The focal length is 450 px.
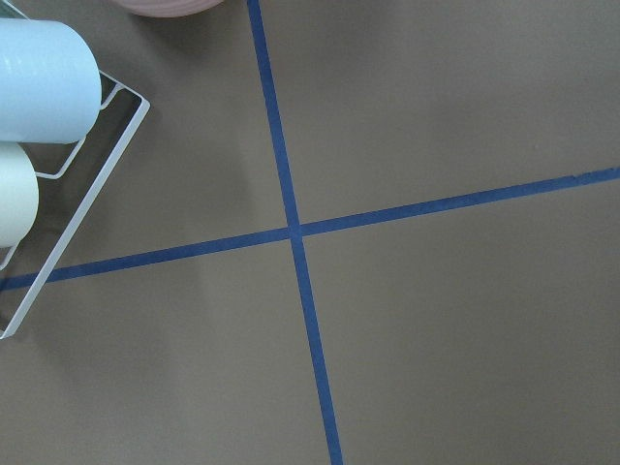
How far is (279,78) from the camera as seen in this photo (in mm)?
373

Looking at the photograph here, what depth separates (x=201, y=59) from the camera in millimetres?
374

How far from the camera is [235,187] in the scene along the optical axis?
372mm

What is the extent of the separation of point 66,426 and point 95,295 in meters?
0.111

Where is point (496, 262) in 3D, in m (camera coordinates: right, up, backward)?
(0.153, -0.022, -0.370)

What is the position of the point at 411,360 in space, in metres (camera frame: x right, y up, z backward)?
(0.083, -0.103, -0.369)

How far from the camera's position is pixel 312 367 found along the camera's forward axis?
0.370 meters

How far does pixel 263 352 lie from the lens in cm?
37.0

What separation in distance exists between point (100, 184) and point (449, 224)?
289mm

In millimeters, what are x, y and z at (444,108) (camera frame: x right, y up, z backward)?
(110, 104, -372)

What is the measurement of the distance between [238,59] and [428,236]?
0.705 feet

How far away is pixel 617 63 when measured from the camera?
37.1cm

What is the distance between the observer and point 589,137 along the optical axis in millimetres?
371

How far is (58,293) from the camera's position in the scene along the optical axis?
14.64 inches

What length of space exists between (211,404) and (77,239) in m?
0.176

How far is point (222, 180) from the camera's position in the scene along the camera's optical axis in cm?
37.2

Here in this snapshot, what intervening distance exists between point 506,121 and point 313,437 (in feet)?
0.998

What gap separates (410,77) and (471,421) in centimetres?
28.7
